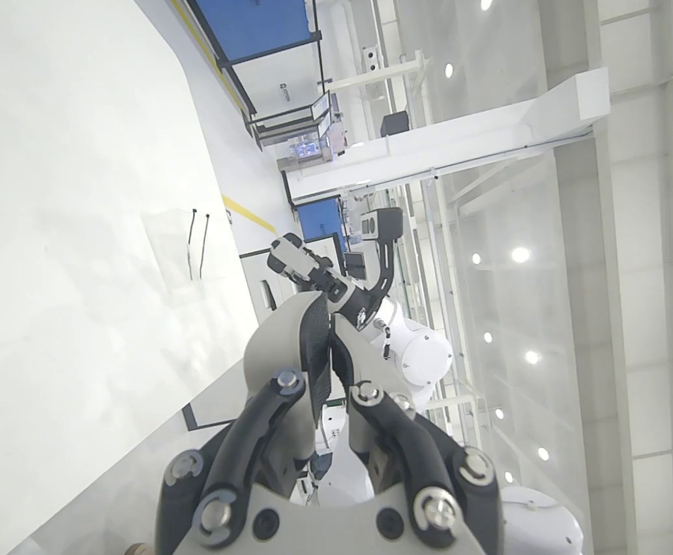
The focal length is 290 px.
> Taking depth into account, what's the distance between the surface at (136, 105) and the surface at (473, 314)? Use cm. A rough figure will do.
About 455 centimeters
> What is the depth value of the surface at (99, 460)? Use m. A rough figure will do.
About 0.21 meters
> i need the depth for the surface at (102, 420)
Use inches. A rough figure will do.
About 9 inches
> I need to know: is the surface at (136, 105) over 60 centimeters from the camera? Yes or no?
No
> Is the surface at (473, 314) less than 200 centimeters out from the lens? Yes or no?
No
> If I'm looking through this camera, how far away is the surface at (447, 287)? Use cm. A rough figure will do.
About 433 centimeters
